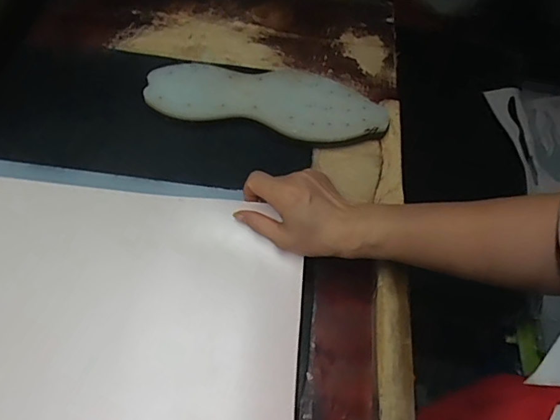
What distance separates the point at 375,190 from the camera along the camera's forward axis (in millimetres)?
544

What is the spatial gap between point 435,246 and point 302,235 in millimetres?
114

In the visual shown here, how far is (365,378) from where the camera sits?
432mm

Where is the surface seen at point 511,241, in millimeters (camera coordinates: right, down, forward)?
(189, 26, 385)

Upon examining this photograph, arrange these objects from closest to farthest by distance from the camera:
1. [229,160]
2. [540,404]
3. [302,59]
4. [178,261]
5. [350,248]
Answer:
[540,404] → [350,248] → [178,261] → [229,160] → [302,59]

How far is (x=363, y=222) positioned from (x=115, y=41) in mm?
431

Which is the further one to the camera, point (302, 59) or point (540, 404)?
point (302, 59)

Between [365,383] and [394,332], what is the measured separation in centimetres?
5.4

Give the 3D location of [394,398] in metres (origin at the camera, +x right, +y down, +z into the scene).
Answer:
(0.099, 0.163, 0.403)

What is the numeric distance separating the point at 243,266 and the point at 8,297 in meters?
0.234

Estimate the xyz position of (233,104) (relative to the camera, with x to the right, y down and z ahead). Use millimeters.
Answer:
(-56, -126, 548)

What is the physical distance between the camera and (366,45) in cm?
65.9

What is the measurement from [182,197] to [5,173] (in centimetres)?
18.4

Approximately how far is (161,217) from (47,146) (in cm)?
16.6

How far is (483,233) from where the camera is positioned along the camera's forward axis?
0.392m

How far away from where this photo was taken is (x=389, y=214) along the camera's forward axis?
1.392ft

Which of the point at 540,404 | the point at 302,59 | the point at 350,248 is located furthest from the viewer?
the point at 302,59

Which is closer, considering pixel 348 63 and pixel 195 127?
pixel 195 127

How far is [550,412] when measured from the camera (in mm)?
232

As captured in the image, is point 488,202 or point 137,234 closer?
point 488,202

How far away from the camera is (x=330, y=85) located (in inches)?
22.51

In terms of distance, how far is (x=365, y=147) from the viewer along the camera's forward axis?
0.566m

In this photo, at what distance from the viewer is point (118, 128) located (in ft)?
1.707
